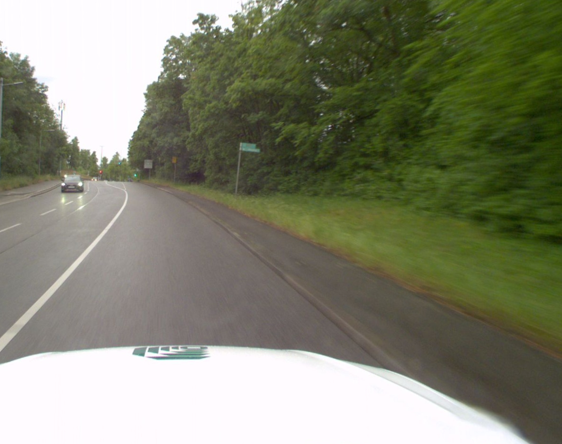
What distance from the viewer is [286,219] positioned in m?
12.4

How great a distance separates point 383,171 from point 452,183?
14.3ft

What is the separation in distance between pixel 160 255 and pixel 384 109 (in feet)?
33.6

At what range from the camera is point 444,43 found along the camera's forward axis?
26.8ft

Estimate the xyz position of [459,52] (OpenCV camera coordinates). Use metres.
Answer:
(2.51, -2.49, 7.41)

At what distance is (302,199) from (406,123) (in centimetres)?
464

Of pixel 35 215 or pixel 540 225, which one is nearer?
pixel 540 225

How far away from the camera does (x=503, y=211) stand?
916 cm

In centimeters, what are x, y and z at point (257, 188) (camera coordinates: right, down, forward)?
(-153, -192, 2676)

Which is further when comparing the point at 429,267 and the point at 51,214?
the point at 51,214

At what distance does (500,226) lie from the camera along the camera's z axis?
9737 mm

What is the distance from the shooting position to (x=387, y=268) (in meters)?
7.19

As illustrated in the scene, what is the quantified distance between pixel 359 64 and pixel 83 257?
1759cm

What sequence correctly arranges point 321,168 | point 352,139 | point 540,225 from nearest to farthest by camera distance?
point 540,225, point 352,139, point 321,168

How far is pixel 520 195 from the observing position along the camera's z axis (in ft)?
30.6

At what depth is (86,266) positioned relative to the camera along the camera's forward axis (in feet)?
24.0

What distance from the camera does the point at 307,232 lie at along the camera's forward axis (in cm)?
1068

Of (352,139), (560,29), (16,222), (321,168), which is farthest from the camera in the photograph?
(321,168)

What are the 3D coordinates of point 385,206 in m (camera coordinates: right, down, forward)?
(2.89, -0.53, 15.06)

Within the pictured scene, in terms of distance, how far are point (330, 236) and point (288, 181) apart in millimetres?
14284

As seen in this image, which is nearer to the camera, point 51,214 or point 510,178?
point 510,178

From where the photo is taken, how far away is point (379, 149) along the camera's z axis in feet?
55.2

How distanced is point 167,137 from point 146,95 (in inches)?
989
